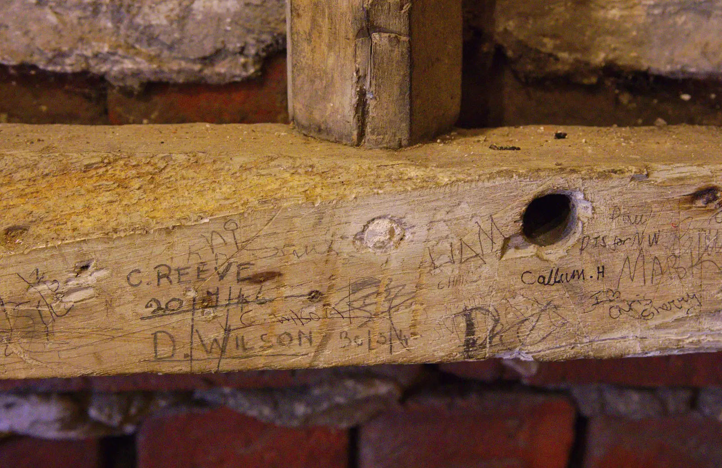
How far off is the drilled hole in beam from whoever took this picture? That's 0.449 meters.
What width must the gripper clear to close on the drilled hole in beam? 0.036 meters, roughly.
